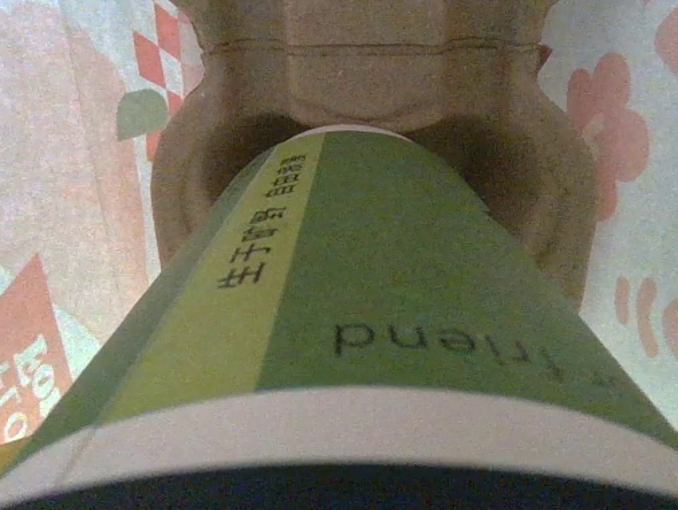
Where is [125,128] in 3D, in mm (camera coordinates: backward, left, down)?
(-167, 68, -40)

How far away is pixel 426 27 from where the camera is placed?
139mm

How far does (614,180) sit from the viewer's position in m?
0.158

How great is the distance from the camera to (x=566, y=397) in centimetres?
5.4

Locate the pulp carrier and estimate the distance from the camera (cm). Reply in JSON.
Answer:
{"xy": [362, 14], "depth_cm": 13.9}

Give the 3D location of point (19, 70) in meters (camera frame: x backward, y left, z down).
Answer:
(-0.162, 0.100, -0.057)

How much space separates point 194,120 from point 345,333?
0.105m

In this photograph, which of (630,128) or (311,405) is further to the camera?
(630,128)

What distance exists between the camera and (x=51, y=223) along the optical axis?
184 mm

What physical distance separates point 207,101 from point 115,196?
0.055 meters

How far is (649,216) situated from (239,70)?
0.429ft

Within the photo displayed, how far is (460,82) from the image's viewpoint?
0.144m

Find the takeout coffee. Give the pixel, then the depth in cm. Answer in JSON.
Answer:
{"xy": [375, 309], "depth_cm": 6.6}

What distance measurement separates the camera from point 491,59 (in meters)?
0.141

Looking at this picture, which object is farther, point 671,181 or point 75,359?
point 75,359

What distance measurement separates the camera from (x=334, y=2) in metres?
0.138

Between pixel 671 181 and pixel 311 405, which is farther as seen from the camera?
pixel 671 181

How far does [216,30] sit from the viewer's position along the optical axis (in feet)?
0.458

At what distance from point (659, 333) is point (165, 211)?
16.6cm
